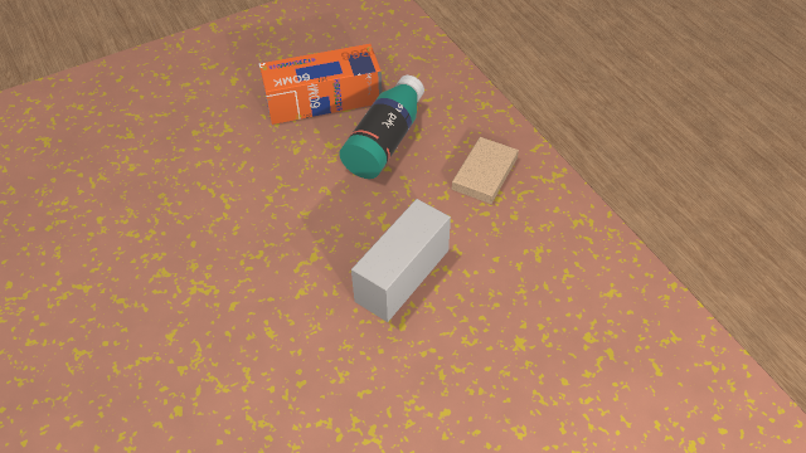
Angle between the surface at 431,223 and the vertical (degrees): 90 degrees
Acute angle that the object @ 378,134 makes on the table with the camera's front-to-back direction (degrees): 26 degrees
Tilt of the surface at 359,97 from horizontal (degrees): 90 degrees
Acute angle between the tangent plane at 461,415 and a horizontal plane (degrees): 0 degrees
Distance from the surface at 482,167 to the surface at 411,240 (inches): 5.8 inches
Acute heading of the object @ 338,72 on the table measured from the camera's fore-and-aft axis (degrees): 76 degrees
